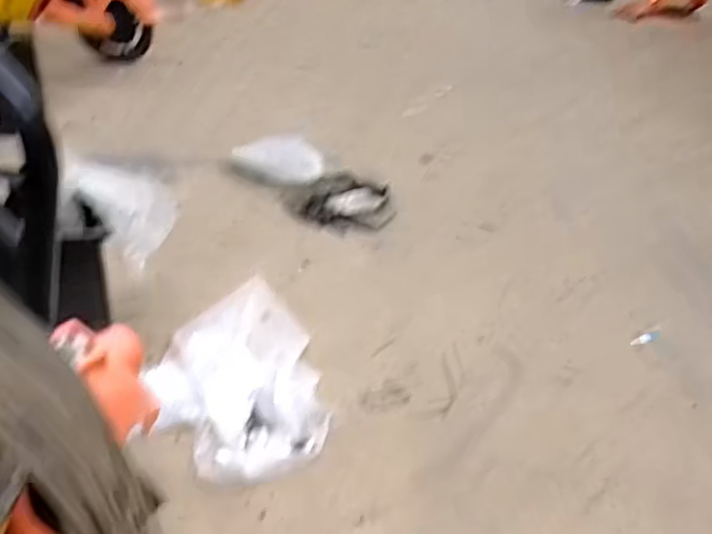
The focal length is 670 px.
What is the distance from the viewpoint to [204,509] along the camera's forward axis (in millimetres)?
955

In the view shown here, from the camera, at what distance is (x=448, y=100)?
2.408 metres

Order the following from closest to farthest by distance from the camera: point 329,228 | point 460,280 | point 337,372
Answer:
point 337,372, point 460,280, point 329,228

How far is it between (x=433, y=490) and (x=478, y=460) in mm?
99

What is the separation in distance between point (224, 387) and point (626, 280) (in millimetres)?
948

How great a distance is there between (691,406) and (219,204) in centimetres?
112.2

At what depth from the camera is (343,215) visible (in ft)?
5.817

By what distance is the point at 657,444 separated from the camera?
1125mm

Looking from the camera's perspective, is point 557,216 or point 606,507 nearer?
point 606,507

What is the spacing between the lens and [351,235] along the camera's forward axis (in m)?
1.749

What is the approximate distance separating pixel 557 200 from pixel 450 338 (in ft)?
2.369

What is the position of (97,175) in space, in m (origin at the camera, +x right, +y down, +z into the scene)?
(-0.453, -0.160, 1.161)

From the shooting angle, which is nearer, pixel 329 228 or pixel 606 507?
pixel 606 507

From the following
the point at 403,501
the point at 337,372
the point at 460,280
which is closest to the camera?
the point at 403,501

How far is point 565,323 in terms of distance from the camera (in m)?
1.385

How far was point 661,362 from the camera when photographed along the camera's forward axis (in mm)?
1296

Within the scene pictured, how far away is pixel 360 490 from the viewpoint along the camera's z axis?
1.014 m

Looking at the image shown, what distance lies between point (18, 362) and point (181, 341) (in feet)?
2.902

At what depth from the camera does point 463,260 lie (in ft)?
5.407

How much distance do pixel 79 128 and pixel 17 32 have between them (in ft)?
1.499

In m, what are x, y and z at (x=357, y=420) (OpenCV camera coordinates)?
(0.003, 0.262, 1.150)

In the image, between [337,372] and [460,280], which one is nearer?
[337,372]

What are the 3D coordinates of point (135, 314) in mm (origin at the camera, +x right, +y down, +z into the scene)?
(-425, 92, 1278)
